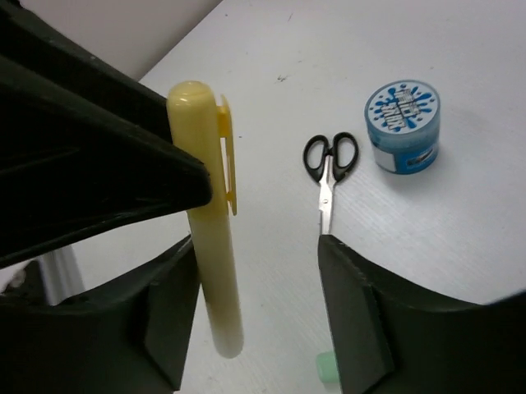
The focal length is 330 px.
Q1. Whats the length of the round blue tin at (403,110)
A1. 89 mm.

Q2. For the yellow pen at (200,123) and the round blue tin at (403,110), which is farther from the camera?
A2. The round blue tin.

